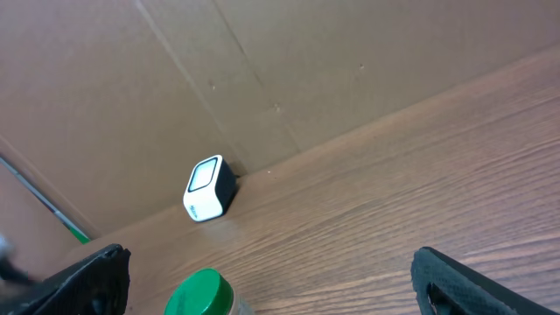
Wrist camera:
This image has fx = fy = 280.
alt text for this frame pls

Tilted wrist-camera view of a wooden surface with a green-topped object and a small black and white block near a brown panel.

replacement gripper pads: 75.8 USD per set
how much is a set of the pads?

75.8 USD

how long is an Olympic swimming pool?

50 metres

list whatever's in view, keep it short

green-topped object, small black and white block, wooden surface, brown panel, dark gripper fingers

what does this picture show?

A gripper's view of a wood-grain surface, with a black and white block by a plain brown panel and a round green-topped item near the bottom edge.

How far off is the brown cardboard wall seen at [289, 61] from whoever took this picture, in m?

Roughly 0.568 m.

